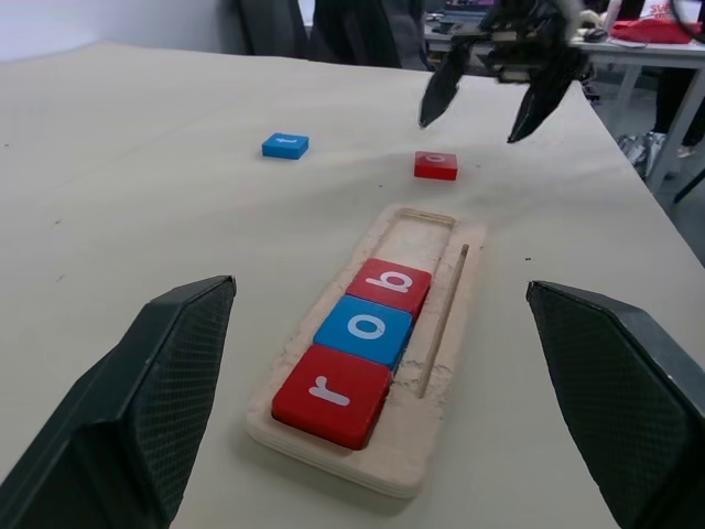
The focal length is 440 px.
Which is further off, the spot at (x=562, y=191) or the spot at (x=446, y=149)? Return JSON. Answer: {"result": "spot at (x=446, y=149)"}
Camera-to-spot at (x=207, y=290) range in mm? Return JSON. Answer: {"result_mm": 84}
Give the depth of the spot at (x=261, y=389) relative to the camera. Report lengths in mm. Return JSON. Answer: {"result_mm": 160}
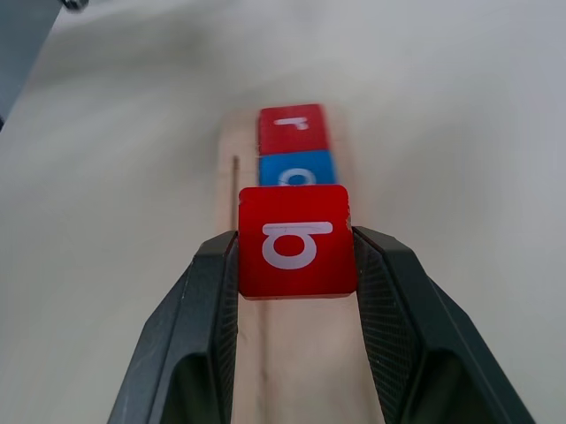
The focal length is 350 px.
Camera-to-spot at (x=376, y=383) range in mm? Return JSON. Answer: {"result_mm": 83}
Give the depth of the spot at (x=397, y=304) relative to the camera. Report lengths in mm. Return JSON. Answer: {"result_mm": 64}
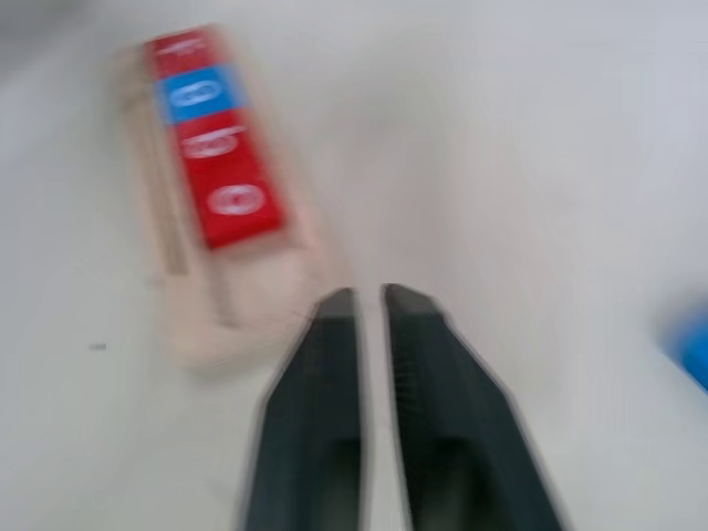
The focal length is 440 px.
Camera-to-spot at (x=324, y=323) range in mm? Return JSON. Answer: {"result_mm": 78}
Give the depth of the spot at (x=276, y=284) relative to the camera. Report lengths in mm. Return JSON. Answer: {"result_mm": 143}
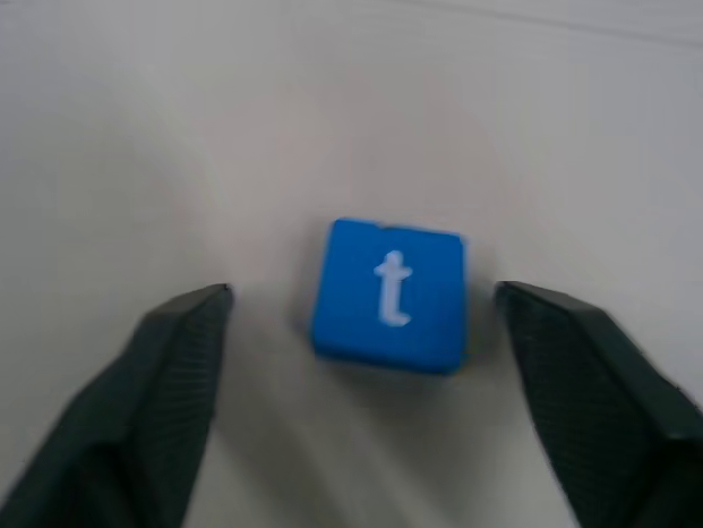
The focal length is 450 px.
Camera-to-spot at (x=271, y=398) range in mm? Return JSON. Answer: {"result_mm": 104}
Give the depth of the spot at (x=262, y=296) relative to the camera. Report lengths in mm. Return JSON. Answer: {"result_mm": 116}
